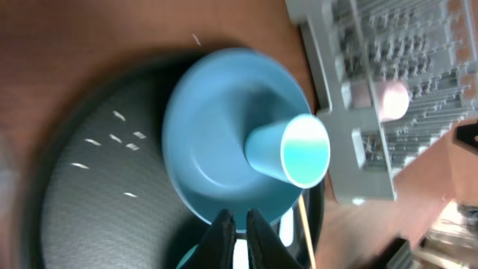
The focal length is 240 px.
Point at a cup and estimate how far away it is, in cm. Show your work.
Position in the image: (299, 169)
Endpoints: (252, 167), (328, 144)
Apparent size = sqrt((328 - 252)**2 + (167 - 144)**2) = 79 px
Actual size ~ 9.7 cm
Distance from the camera = focal length * actual size / apparent size = 240 * 9.7 / 79 = 29.5 cm
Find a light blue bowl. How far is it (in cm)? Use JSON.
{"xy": [237, 93], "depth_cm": 31.8}
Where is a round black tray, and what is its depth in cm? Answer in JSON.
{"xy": [108, 220], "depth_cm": 23.7}
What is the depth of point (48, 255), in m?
0.21
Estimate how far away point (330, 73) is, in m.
0.36
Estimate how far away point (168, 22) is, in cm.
28.2
